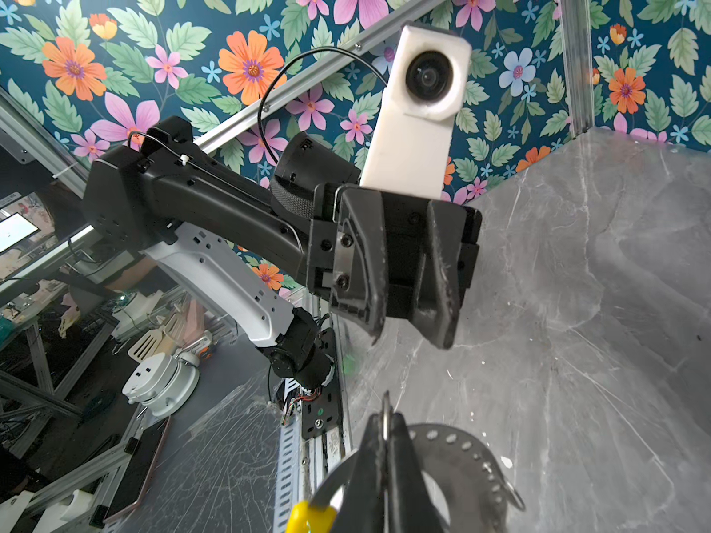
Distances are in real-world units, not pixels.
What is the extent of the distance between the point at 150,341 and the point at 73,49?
2.164 ft

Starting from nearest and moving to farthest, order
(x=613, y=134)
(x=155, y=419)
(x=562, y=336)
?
(x=562, y=336)
(x=613, y=134)
(x=155, y=419)

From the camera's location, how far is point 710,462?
0.795ft

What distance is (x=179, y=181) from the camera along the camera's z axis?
0.288m

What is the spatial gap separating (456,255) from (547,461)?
30.5 centimetres

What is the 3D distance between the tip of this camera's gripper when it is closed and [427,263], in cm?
8.4

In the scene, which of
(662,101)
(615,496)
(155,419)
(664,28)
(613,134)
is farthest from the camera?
(155,419)

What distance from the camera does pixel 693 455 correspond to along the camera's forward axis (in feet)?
0.823

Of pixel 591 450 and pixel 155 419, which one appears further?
pixel 155 419

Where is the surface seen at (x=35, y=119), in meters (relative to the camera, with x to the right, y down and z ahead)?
(-0.570, -0.249, 0.595)

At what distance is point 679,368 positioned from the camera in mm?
294

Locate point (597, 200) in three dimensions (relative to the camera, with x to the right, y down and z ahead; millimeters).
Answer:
(443, -114, 501)

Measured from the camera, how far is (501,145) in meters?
0.717

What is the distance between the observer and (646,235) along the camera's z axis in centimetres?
40.8

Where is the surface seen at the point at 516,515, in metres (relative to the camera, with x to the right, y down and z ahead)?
(0.165, 0.238, 0.297)

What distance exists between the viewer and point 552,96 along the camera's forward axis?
0.668 meters

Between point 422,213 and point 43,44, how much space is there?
0.743 metres

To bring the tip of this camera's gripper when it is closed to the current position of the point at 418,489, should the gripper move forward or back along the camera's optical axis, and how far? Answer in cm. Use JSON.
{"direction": "back", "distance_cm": 3.2}

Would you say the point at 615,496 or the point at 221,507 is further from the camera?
the point at 221,507

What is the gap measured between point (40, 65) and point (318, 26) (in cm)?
47.4

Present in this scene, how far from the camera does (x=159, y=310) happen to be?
1203 mm

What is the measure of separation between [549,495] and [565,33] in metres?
0.806

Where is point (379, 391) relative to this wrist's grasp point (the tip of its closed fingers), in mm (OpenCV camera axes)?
(33, 139, 389)

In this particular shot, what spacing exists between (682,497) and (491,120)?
2.259ft

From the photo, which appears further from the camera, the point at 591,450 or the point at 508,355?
the point at 508,355

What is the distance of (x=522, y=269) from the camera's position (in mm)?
489

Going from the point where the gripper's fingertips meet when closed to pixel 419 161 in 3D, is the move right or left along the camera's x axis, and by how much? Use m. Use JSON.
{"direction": "right", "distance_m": 0.028}
